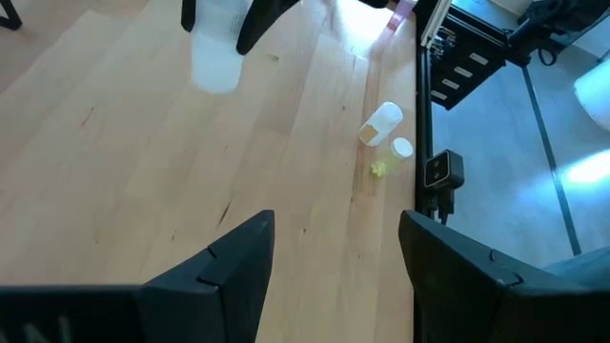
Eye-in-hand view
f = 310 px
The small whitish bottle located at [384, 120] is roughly 3.2 cm across.
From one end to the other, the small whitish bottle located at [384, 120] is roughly 6.6 cm.
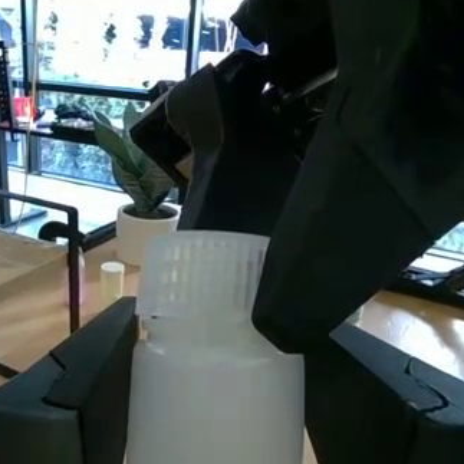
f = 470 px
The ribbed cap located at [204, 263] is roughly 1.6 cm across.
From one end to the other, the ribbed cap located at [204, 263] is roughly 2.3 cm.
